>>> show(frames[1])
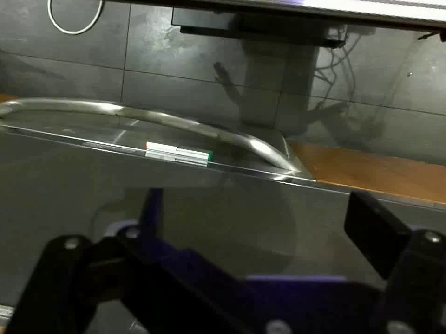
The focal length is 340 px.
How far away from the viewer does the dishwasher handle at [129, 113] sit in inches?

24.1

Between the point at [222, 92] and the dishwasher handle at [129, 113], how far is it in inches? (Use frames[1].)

29.7

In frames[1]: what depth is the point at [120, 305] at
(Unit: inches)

19.9

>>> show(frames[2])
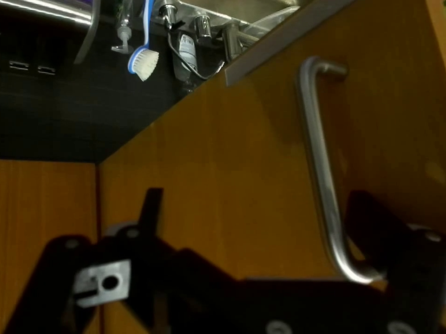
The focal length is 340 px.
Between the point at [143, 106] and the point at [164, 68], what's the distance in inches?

6.0

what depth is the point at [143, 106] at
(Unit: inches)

35.7

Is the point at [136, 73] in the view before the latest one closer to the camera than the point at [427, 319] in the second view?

No.

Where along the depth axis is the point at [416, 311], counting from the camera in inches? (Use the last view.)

3.1

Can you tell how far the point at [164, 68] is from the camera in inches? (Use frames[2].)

38.5

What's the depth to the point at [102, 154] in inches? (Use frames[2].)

31.8

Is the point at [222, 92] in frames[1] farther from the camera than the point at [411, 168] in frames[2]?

Yes.

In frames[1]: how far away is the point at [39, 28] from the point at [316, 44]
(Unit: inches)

42.6

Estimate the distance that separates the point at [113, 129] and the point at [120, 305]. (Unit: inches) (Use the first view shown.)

11.1

